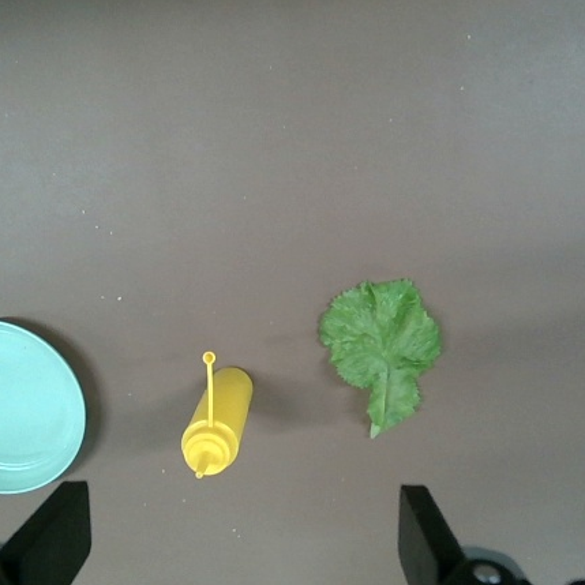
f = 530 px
**To get to the yellow squeeze bottle in this view, which way must the green lettuce leaf slide, left or right?**
Left.

**Using the yellow squeeze bottle as the baseline, is the green lettuce leaf farther from the camera or closer to it?**
Farther.

**With respect to the image's vertical axis, is the green lettuce leaf displaced down or up from the yellow squeeze bottle?**
Up.

